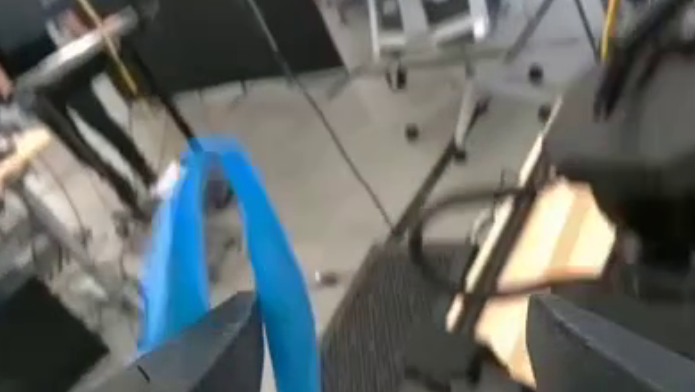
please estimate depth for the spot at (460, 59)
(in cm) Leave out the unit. 303.6
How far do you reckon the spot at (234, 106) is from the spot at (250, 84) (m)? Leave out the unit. 0.221
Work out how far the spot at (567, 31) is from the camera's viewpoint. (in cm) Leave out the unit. 274.6
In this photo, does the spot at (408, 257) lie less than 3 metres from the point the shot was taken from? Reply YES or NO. YES
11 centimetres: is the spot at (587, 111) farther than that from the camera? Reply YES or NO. YES
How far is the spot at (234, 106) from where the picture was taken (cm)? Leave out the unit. 398.0
